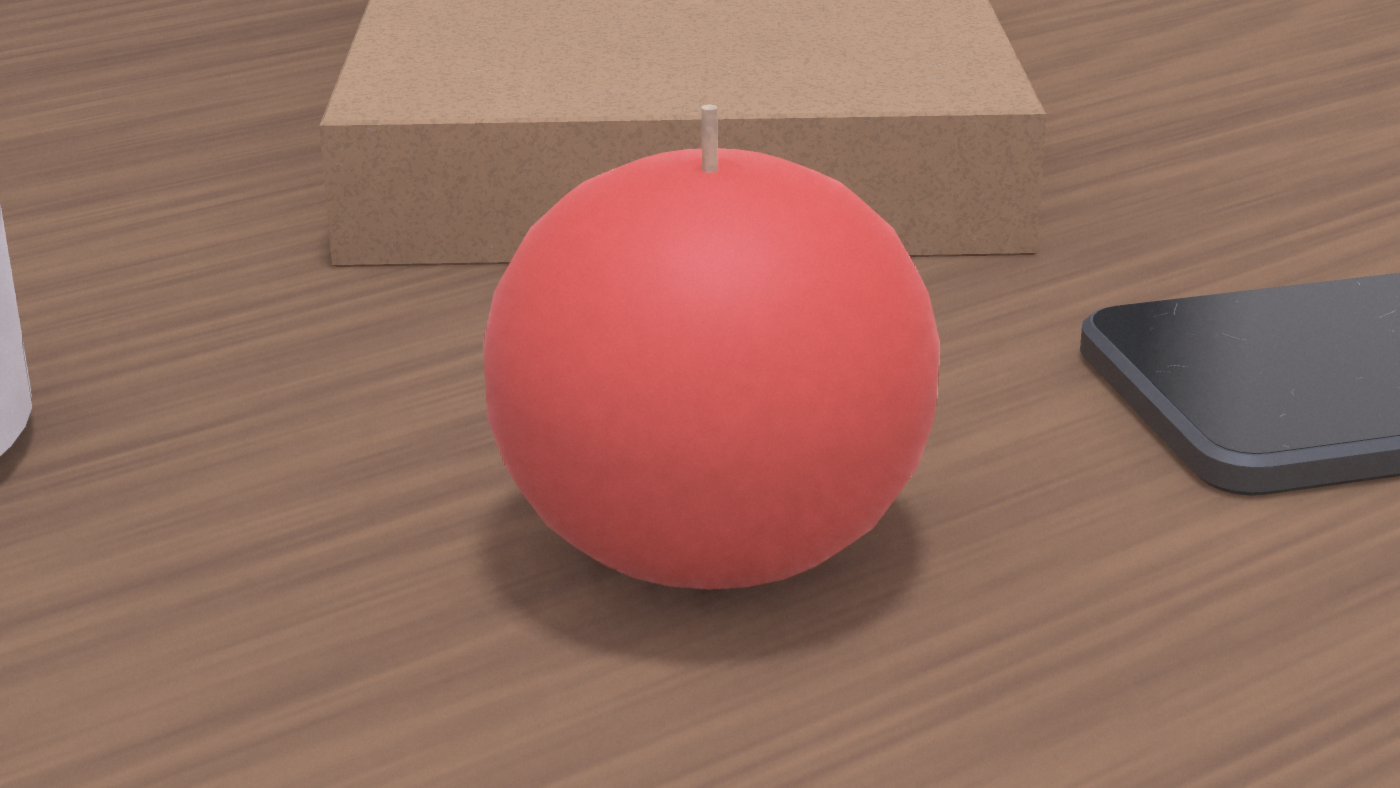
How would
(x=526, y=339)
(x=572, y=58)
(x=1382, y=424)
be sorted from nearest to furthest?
(x=526, y=339) < (x=1382, y=424) < (x=572, y=58)

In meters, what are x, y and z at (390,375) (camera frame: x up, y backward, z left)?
(0.004, -0.427, 0.061)

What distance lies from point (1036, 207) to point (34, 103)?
274 mm

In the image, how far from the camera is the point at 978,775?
1.013ft

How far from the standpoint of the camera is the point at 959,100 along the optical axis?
1.538 ft

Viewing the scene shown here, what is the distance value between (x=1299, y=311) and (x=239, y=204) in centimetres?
24.3

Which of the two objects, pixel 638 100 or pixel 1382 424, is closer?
pixel 1382 424

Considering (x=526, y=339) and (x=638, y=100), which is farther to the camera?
(x=638, y=100)

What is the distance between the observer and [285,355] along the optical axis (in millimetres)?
435

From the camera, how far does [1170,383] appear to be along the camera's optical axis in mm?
402

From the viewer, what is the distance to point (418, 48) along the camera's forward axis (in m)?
0.505

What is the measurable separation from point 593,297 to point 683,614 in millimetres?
58

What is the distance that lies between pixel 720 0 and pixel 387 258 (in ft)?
0.391

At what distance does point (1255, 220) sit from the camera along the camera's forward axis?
49.5 centimetres

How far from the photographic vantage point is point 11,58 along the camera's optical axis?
2.007ft

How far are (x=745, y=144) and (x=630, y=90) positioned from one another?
0.031 meters

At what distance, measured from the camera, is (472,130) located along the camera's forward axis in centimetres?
46.1

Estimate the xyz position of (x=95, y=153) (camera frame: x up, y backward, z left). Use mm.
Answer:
(60, -542, 151)

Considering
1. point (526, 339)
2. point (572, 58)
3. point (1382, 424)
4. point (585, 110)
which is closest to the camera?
point (526, 339)

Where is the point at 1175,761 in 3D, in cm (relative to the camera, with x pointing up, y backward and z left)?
(-5.3, -31.1, -6.8)

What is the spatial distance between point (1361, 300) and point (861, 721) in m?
0.172

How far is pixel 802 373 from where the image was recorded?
317 mm
